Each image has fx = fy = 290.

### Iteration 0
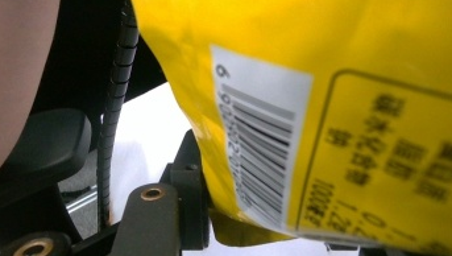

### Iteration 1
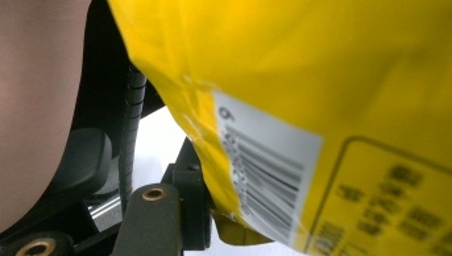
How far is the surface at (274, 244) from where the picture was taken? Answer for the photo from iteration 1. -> about 212 millimeters
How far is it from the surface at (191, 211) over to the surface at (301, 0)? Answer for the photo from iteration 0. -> about 65 millimeters
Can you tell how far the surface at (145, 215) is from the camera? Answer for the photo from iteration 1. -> about 76 millimeters
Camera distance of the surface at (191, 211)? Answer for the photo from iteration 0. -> about 85 millimeters
